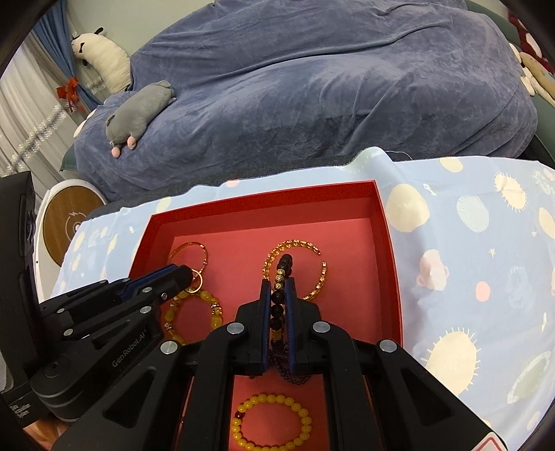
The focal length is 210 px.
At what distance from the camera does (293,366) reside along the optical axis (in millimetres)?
61

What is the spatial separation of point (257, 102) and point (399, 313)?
2.182ft

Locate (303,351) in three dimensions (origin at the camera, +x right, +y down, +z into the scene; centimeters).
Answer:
(0.8, 4.0, 6.6)

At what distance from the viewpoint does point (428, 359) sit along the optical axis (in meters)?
0.104

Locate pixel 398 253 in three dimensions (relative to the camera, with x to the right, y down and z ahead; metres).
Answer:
(0.101, 0.017, 0.161)

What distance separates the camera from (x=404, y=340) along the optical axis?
12.3cm

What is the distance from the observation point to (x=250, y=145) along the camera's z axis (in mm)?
663

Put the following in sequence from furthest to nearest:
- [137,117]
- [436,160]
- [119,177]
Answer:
[119,177]
[137,117]
[436,160]

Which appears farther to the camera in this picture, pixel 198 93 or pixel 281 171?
pixel 198 93

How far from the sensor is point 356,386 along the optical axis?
45 millimetres

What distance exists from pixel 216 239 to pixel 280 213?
0.082 metres

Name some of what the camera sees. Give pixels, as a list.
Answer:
- small-bead yellow bracelet (271, 423)
- chunky yellow bead bracelet (194, 312)

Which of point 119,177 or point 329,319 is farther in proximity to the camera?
point 119,177

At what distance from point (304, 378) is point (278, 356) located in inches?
1.13

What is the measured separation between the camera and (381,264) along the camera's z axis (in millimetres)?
149

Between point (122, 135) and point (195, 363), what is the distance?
1045mm

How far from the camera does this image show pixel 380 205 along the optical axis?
140 mm

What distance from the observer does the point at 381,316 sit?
0.144 metres
